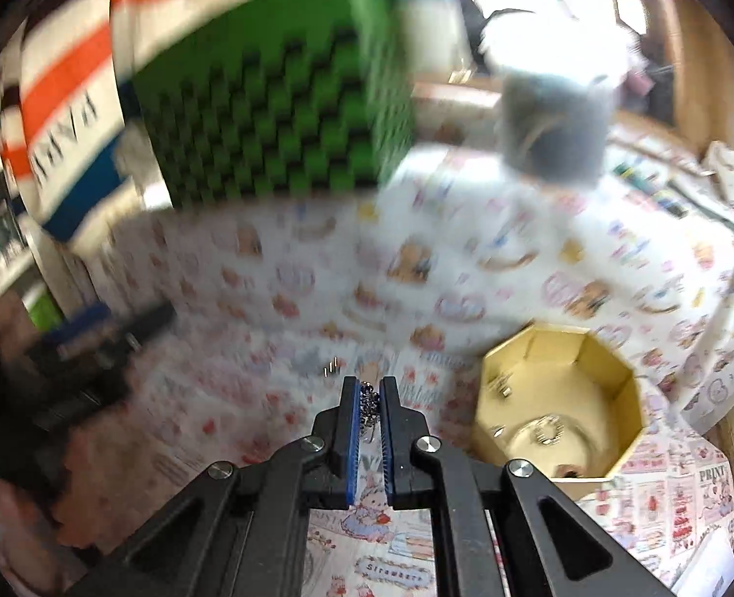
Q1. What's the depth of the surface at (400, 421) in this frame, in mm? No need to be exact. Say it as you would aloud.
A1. ninety-three millimetres

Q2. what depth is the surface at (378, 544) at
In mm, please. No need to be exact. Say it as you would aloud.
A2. one hundred thirty-one millimetres

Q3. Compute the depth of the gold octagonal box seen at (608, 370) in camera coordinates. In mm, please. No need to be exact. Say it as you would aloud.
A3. one hundred seventy-one millimetres

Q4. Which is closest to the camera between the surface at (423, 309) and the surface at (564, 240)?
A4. the surface at (564, 240)

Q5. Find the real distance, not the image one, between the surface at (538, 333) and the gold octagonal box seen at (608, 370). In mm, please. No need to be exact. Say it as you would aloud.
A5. sixty-nine millimetres

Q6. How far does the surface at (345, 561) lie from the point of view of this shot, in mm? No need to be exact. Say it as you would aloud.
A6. one hundred twenty-three millimetres

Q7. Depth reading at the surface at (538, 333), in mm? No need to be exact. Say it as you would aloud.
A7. two hundred two millimetres

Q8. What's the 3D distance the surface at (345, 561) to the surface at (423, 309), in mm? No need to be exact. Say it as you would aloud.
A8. one hundred eighty-three millimetres

